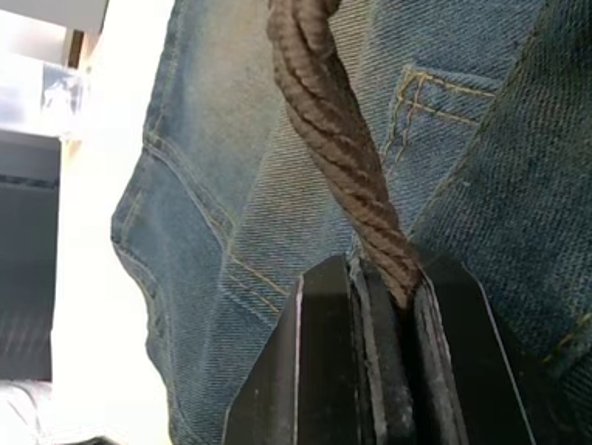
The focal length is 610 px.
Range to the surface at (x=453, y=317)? 6.8 centimetres.
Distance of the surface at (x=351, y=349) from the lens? 6.5 centimetres.
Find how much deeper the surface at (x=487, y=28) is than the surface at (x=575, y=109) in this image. 2.3 centimetres.
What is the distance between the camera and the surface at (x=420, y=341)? 6.7 centimetres.
